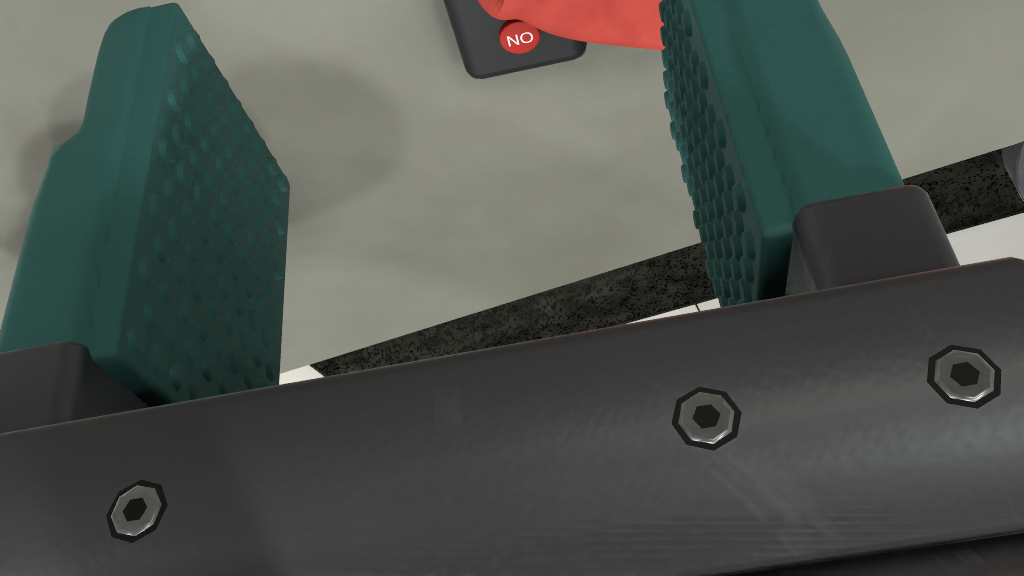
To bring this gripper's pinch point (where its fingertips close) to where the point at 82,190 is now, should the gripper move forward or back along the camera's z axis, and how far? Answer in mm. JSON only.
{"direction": "back", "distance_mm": 30}

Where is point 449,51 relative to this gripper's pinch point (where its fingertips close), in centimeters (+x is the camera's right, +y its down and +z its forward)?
(-1.4, -5.7, 21.1)

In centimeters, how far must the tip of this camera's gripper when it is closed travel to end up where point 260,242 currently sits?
3.7

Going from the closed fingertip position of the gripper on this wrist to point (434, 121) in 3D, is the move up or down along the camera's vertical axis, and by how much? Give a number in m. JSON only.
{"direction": "up", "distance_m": 0.036}

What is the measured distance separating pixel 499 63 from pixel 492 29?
0.61 inches

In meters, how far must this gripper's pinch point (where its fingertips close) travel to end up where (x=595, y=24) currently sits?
0.171

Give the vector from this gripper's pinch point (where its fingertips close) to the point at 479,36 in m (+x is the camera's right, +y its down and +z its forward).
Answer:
(-0.002, -0.055, 0.185)

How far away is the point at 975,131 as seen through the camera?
40.0cm

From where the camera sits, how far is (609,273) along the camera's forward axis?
4.476 ft

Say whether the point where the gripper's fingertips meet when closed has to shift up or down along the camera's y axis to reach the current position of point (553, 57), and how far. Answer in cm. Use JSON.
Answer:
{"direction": "up", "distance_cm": 5.0}

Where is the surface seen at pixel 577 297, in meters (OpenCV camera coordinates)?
(0.103, 0.015, 1.407)

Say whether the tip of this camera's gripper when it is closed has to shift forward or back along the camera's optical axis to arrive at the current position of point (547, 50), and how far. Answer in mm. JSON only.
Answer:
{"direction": "forward", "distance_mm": 193}

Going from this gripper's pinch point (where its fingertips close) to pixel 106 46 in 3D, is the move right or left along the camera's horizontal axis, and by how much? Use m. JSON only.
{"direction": "left", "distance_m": 0.041}

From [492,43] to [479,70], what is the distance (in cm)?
1.3

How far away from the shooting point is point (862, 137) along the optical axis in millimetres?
82

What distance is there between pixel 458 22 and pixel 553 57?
38 mm

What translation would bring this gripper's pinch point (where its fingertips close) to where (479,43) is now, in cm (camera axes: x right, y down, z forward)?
(-0.2, -5.3, 18.8)

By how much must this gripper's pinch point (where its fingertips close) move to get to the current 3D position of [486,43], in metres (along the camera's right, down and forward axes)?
(0.000, -0.053, 0.188)

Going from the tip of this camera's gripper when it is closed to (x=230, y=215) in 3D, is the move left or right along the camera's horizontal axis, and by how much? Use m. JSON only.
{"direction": "left", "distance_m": 0.028}

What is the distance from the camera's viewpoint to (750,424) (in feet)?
0.206
